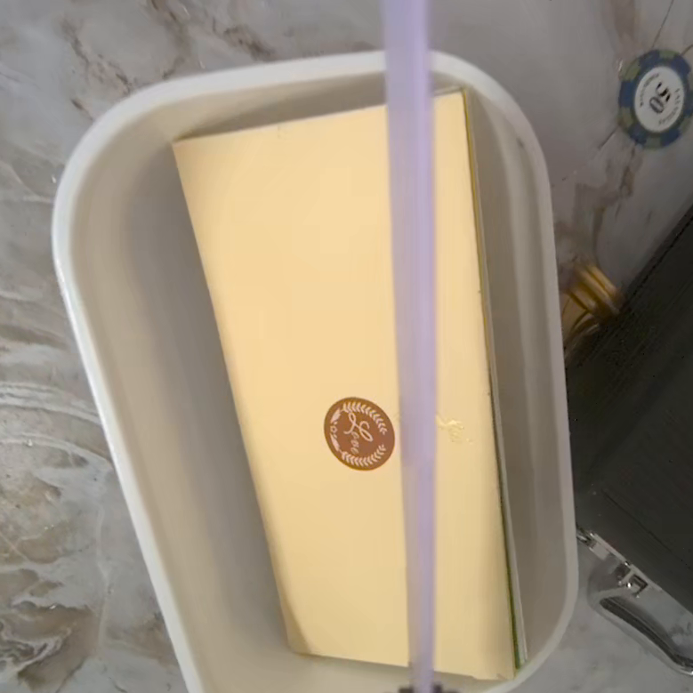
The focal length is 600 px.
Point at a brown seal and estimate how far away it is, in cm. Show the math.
Location: (354, 427)
Endpoints: (331, 406), (386, 461)
Size in the image = √((386 - 331)² + (461 - 406)²) = 78 px
Real size ≈ 3.0 cm
Distance = focal length · real size / size in the image = 600 · 3.0 / 78 = 23.1 cm
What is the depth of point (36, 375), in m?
0.246
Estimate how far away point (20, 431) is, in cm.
24.9
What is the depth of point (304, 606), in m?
0.277
